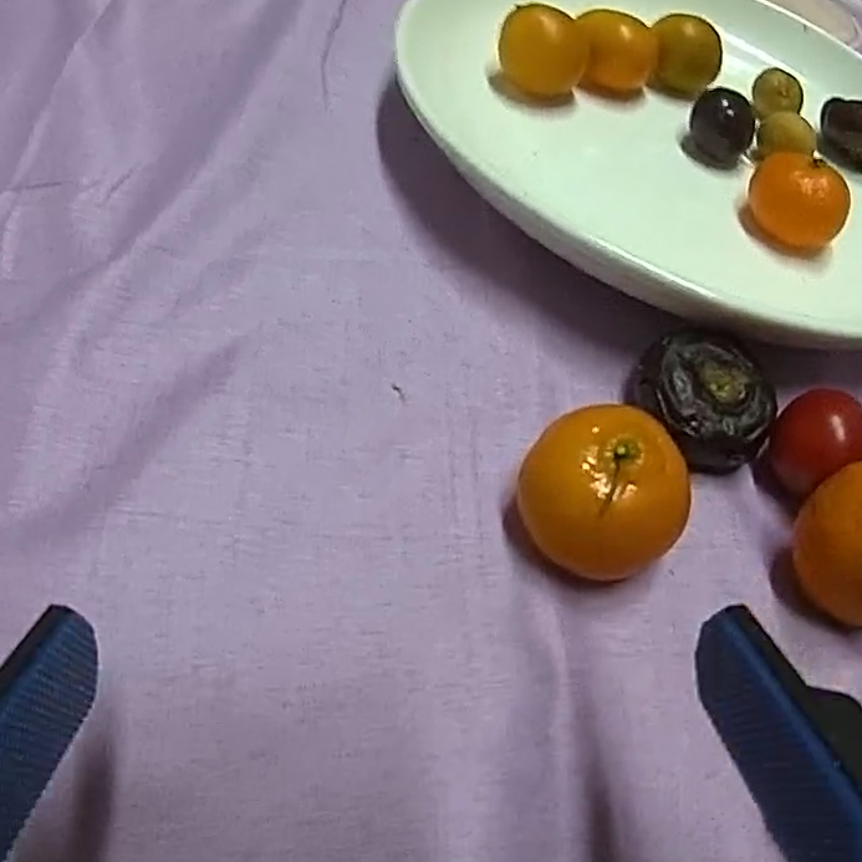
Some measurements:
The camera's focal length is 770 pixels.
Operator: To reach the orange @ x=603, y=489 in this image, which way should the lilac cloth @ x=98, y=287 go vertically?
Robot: Down.
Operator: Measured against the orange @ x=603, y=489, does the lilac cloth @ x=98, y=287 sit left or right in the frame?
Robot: Left.
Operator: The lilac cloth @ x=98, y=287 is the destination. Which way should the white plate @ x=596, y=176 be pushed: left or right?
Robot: Left.
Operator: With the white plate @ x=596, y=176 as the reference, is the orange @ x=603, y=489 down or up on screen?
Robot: Down.
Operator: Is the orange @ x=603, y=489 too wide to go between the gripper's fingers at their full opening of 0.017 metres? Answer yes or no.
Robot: Yes.
